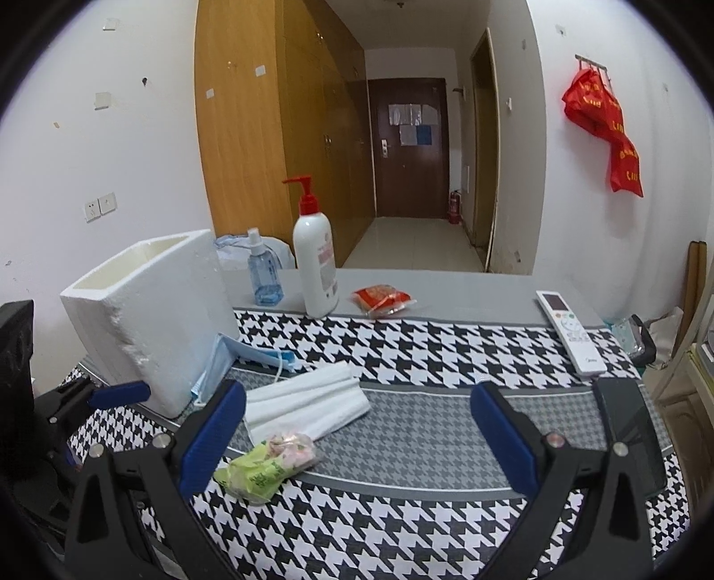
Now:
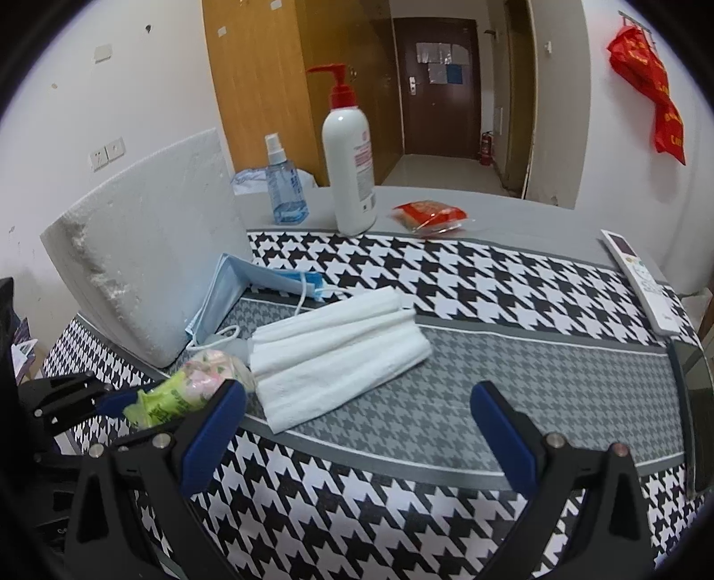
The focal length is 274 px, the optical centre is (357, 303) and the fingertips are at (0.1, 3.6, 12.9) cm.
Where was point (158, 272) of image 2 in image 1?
[171, 346]
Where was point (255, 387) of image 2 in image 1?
[249, 432]
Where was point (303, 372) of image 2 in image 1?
[283, 422]
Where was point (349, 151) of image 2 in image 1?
[314, 251]
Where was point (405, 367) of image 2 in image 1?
[352, 418]
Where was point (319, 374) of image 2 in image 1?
[294, 423]
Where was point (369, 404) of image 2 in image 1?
[327, 444]
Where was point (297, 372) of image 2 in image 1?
[278, 422]
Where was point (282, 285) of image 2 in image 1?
[263, 359]
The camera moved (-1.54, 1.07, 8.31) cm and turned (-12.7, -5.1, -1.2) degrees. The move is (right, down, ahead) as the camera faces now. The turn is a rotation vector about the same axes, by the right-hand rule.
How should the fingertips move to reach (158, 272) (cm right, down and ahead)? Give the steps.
Match in image 1: (171, 346)
Lens distortion: noticeable, but triangulation still works here
Corrected for the turn = (171, 346) rotated by (12.7, 5.1, 1.2) degrees = (206, 281)
Shift in x = 206 - 158 = 48 px
Pixels from centre = 206 - 357 = -151 px
Depth = (focal length * move right - pixels from centre * move ahead) / shift = (274 * (-1.54) - (-151) * 8.31) / 48 = (-421.96 - (-1254.81)) / 48 = 832.85 / 48 = 17.4 cm
Right of the camera: about -15.8 cm
Down from the camera: about -2.5 cm
Offset = (right, down, depth) - fingertips = (-15.8, -2.5, 17.4) - (0.1, 3.6, 12.9) = (-15.9, -6.1, 4.5) cm
Between the fingers? no
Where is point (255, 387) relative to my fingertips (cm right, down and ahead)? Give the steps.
Match in image 1: (249, 432)
Lens distortion: too large to triangulate
Depth by eye: about 16.1 cm
Right of the camera: about -6.5 cm
Down from the camera: about 5.3 cm
Offset = (right, down, depth) - fingertips = (-6.5, 5.3, 16.1) - (0.1, 3.6, 12.9) = (-6.6, 1.7, 3.2) cm
Between the fingers? no
